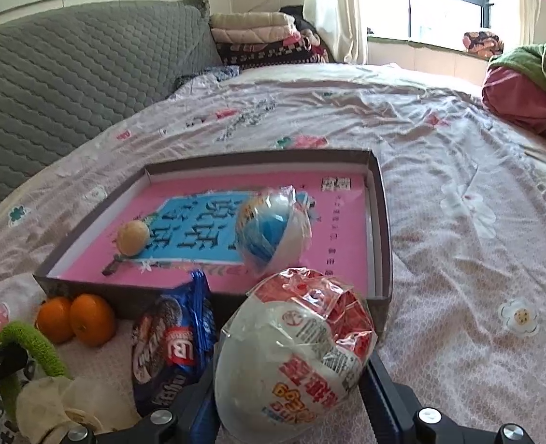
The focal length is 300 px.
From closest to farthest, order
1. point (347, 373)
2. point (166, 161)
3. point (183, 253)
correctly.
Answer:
point (347, 373)
point (183, 253)
point (166, 161)

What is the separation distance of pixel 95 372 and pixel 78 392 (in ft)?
0.162

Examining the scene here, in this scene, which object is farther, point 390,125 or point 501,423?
point 390,125

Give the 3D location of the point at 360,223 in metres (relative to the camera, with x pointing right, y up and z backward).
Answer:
(0.074, 0.000, -0.247)

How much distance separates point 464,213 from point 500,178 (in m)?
0.142

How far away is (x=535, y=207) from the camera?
0.807 ft

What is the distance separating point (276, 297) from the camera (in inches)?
3.70

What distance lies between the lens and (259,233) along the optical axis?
0.175 m

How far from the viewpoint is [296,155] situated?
34.5cm

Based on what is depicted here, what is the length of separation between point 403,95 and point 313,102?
252 millimetres

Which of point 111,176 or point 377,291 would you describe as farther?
point 111,176

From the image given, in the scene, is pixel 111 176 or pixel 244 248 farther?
pixel 111 176

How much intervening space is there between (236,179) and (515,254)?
31.0 cm

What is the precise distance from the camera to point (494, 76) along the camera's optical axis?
0.631m

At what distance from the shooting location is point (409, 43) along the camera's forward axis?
217.4 centimetres

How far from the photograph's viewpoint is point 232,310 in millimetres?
161

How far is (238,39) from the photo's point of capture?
5.412 feet

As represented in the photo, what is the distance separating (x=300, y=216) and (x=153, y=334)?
0.111m

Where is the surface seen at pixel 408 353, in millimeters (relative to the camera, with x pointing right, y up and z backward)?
(75, -71, -140)

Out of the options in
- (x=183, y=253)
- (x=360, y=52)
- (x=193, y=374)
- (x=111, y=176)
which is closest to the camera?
(x=193, y=374)

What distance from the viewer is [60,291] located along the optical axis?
0.666 ft

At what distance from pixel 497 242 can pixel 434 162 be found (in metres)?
0.169

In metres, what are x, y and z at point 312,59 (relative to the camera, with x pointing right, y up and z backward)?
(0.227, 1.081, -1.728)
